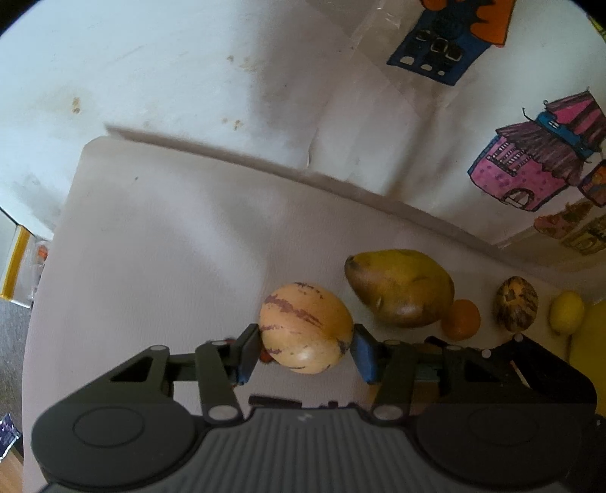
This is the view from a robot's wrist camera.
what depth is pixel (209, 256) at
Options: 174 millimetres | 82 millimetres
174 millimetres
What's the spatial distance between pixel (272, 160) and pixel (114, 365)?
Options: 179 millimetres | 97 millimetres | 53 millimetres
179 millimetres
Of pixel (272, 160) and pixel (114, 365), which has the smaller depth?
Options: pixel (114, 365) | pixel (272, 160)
pixel (114, 365)
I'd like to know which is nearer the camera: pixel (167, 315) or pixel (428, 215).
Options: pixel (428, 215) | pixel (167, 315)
pixel (167, 315)
